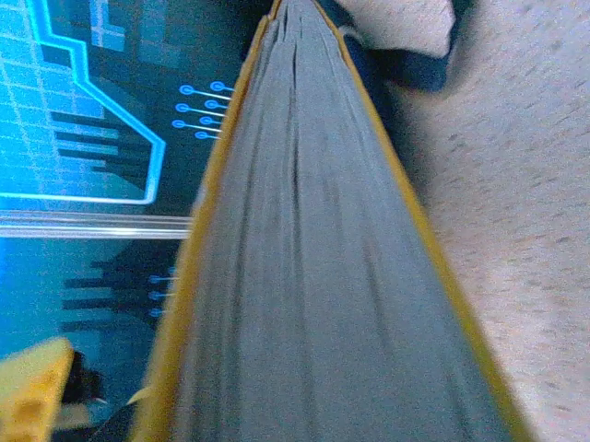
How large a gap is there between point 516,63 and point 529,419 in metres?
0.201

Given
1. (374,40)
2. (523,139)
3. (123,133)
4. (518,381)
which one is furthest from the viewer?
(123,133)

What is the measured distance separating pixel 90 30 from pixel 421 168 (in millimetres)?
392

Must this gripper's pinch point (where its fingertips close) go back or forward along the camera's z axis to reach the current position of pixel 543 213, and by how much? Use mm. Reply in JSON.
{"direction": "forward", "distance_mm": 95}

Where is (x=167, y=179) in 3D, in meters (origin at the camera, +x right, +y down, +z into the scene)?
(-0.247, -0.088, 0.691)

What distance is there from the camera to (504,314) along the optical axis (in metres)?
0.205

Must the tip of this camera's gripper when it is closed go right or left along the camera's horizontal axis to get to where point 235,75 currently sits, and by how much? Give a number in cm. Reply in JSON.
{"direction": "left", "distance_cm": 8.4}

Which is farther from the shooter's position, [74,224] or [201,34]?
[74,224]

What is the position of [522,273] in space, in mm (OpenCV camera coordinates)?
(124, 27, 197)

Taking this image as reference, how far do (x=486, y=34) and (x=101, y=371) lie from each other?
0.263 meters

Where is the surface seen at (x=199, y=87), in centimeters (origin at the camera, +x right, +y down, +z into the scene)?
(-13.4, -19.0, 49.9)

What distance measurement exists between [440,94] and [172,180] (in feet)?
1.837

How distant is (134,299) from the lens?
758 millimetres

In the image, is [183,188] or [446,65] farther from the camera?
[183,188]

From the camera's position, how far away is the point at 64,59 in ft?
1.400

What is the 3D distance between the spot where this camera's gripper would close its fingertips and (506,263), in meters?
0.164

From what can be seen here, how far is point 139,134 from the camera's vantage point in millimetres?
567

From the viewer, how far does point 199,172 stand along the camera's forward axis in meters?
0.688

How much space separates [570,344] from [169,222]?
781mm

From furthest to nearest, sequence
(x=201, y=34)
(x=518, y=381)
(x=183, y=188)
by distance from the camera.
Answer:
(x=183, y=188) → (x=201, y=34) → (x=518, y=381)

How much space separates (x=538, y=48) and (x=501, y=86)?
0.98 inches

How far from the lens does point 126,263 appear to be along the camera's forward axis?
0.780 m

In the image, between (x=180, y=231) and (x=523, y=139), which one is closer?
(x=523, y=139)

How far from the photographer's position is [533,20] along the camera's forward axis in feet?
0.643

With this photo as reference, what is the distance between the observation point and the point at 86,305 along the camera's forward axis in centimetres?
71.7

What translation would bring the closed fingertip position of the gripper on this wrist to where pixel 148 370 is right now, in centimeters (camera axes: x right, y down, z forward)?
(-29.5, 25.6, 62.0)

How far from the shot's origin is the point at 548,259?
185mm
